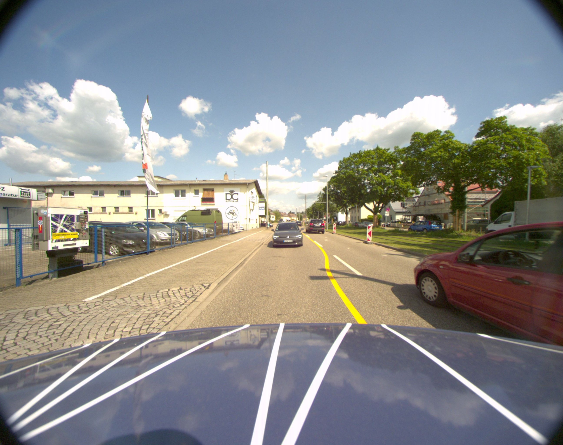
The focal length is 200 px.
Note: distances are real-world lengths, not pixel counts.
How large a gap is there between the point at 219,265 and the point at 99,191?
35833 millimetres

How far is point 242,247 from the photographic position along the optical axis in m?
12.2

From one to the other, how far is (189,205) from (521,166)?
114 ft

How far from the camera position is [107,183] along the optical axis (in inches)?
1219

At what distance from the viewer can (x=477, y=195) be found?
111 feet

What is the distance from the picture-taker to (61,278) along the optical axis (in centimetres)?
542

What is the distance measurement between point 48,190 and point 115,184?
1077 cm

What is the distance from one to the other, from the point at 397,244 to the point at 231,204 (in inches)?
925

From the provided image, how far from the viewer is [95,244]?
6053mm

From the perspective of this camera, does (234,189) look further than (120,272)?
Yes

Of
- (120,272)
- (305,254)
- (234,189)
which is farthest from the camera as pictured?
(234,189)

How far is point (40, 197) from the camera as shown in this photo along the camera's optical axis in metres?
11.8

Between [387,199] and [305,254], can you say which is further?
[387,199]

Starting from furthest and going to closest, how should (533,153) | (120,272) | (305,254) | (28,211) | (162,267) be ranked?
1. (533,153)
2. (28,211)
3. (305,254)
4. (162,267)
5. (120,272)

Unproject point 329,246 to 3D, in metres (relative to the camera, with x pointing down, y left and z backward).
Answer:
(1.33, -2.93, -12.36)

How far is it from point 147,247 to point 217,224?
861 cm

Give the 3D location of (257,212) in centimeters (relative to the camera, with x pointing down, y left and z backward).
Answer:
(-237, 485, -3846)

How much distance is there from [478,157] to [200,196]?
32.5 m

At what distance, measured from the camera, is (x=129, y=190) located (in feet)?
101

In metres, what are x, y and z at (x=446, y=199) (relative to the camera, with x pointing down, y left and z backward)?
(-4.62, -30.04, -36.20)

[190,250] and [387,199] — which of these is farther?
[387,199]

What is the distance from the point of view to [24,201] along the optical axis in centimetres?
1098

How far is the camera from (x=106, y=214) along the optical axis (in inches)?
1212
